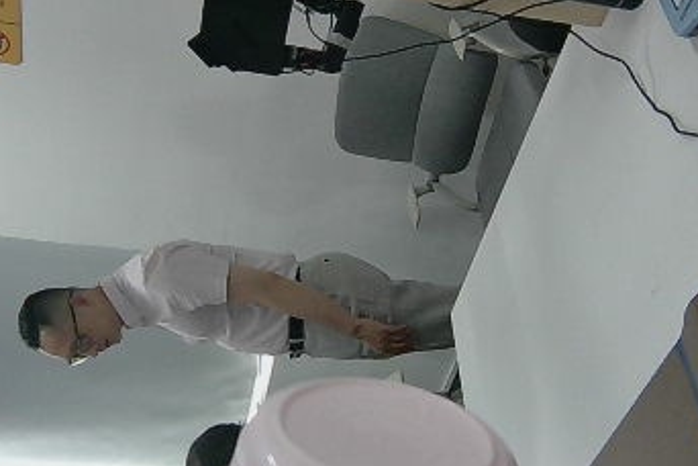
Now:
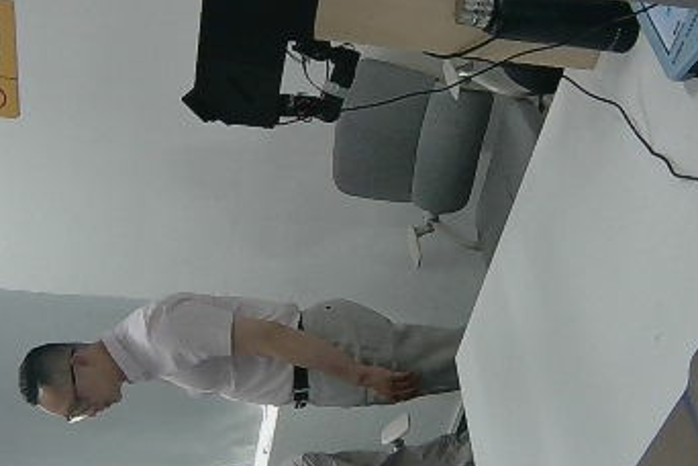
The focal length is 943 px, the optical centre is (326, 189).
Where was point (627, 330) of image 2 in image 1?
[623, 285]
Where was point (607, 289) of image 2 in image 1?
[605, 245]
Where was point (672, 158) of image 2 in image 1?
[675, 114]
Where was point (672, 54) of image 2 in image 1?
[681, 9]
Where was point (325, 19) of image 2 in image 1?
out of view
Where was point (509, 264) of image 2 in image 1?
[508, 221]
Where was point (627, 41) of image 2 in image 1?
out of view
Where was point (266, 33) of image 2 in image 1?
out of view
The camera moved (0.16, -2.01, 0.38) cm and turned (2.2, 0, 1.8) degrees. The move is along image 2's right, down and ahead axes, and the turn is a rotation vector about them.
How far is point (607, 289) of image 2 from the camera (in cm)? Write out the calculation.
Match in image 1: (605, 245)
Lens distortion: small
Corrected for the turn = (605, 245) rotated by (-2.2, 0, -1.8) degrees = (608, 273)
Parallax in y = 273 - 289 = -16 px
Pixels from centre = 273 - 189 = 84 px
Depth = (focal length * move down - pixels from centre * move ahead) / parallax = (943 * (-2.01) - 84 * 0.38) / (-16) = (-1895.43 - 31.92) / (-16) = -1927.35 / (-16) = 120.5 cm
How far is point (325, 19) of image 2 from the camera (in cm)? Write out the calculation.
Match in image 1: out of view, so can't triangulate
Depth ≈ 124.4 cm
